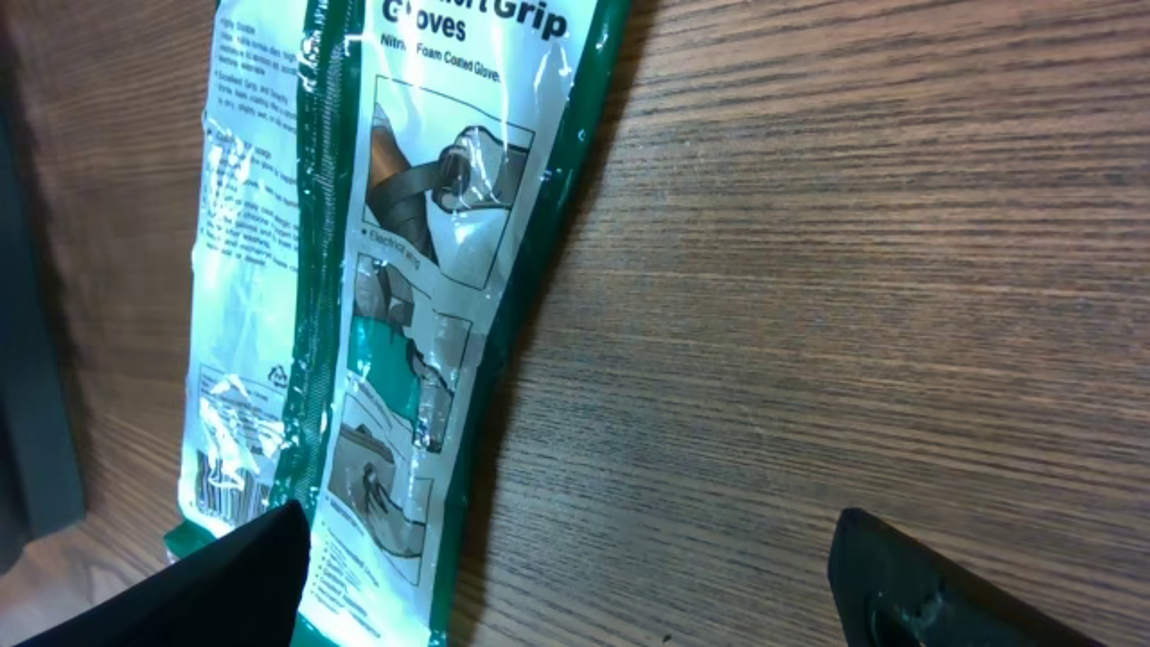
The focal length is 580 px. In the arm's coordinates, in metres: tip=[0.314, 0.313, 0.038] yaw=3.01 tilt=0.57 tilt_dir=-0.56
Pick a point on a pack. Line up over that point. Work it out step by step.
Pack: pixel (401, 114)
Spot straight below the gripper: (674, 436)
Gap right in the picture ≈ -0.069 m
Gap up in the picture ≈ 0.075 m
Picture right, in the arm's axes = (cos(yaw), sin(yaw)) = (cos(3.01), sin(3.01)) = (-0.991, 0.131)
Picture up, in the arm's axes = (-sin(yaw), cos(yaw)) = (-0.131, -0.991)
Move = gap right · picture right + gap up · picture up = -0.069 · (-0.991, 0.131) + 0.075 · (-0.131, -0.991) = (0.059, -0.083) m
Target = tip + move = (0.314, 0.313) + (0.059, -0.083) = (0.373, 0.230) m
Distance to move = √(0.059² + (-0.083)²) = 0.102 m
Lined up already (within 0.02 m)? 0.102 ≥ 0.02, so no
